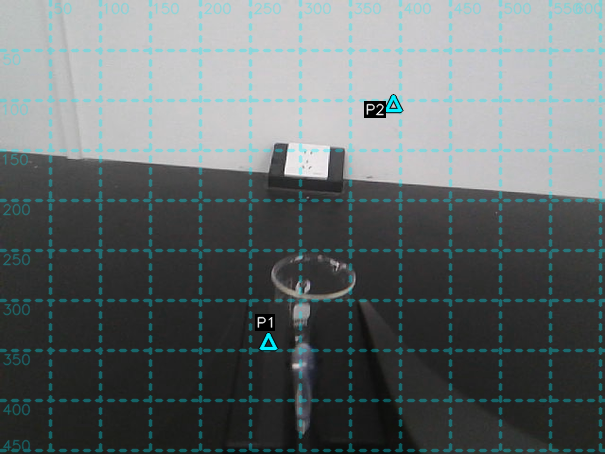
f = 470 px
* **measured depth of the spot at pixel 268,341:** 10.0cm
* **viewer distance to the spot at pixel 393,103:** 88.9cm
